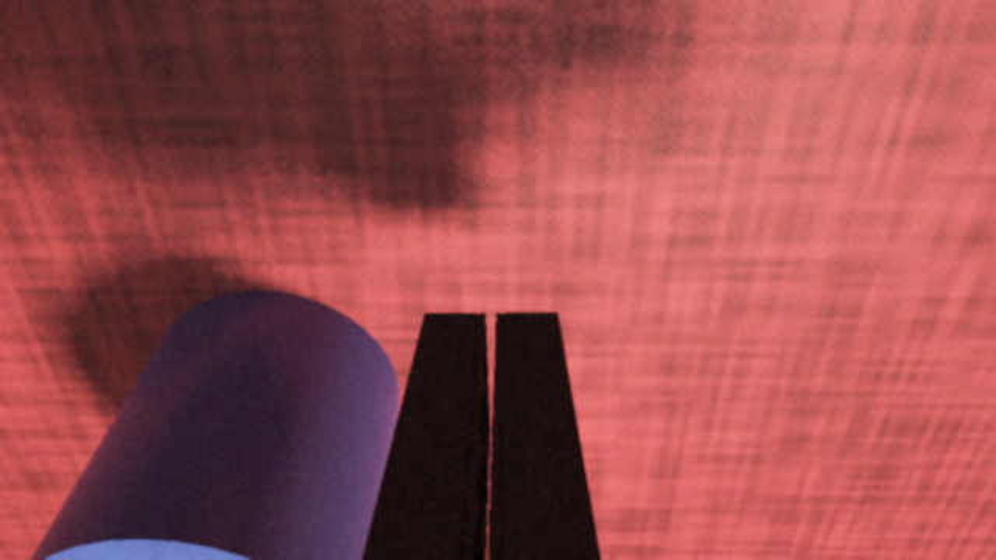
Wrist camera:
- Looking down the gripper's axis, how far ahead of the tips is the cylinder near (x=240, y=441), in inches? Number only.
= 0.2
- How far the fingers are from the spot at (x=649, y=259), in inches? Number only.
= 2.0
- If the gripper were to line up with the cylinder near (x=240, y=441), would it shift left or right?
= left
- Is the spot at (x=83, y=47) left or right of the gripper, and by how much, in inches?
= left 2.4
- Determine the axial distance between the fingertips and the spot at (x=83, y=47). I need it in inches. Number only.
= 1.6
